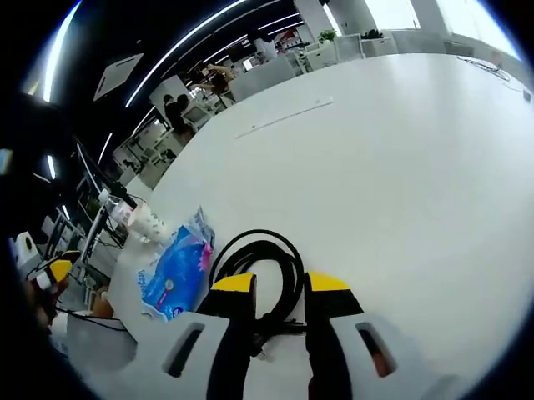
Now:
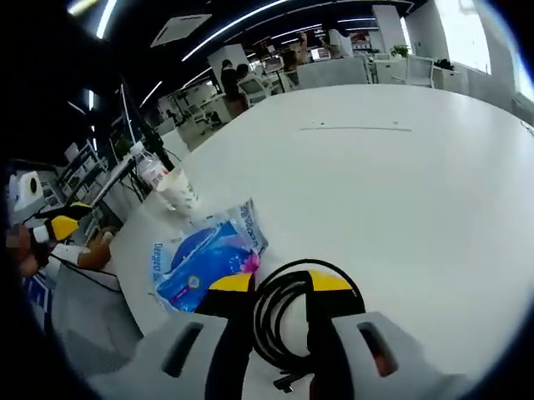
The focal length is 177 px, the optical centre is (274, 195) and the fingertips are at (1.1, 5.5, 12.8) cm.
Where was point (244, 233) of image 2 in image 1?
[197, 232]
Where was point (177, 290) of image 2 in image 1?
[158, 296]
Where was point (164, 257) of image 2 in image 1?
[148, 279]
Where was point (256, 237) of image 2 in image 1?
[206, 231]
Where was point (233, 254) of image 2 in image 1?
[193, 251]
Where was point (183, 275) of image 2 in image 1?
[159, 281]
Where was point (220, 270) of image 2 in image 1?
[188, 268]
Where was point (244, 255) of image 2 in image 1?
[200, 248]
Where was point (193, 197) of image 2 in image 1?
[158, 223]
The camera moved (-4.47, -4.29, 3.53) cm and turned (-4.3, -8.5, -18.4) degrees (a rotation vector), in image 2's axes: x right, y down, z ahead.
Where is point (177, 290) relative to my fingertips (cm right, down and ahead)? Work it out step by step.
Same point in image 1: (158, 296)
Lens distortion: too large to triangulate
Estimated depth ≈ 16.1 cm
Right of the camera ≈ -11.4 cm
Down from the camera ≈ 11.1 cm
Offset = (right, down, depth) - fingertips = (-11.4, 11.1, 16.1) - (1.1, 5.5, 12.8) = (-12.5, 5.6, 3.3) cm
Between the fingers? no
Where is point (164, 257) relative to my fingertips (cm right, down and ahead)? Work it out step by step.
Same point in image 1: (148, 279)
Lens distortion: significant, but it mostly cancels in the depth
With the camera's turn undone = (148, 279) rotated by (4.3, 8.5, 18.4) degrees = (171, 222)
Parallax in y = 222 - 257 = -35 px
Pixels from centre = 222 - 195 = 27 px
Depth = (focal length × move down - pixels from centre × move ahead) / parallax = (177 × (-4.29) - 27 × 3.53) / (-35) = (-759.33 - 95.31) / (-35) = -854.64 / (-35) = 24.4 cm
Right of the camera ≈ -18.7 cm
Down from the camera ≈ 10.6 cm
Offset = (right, down, depth) - fingertips = (-18.7, 10.6, 24.4) - (1.1, 5.5, 12.8) = (-19.8, 5.1, 11.6) cm
Between the fingers? no
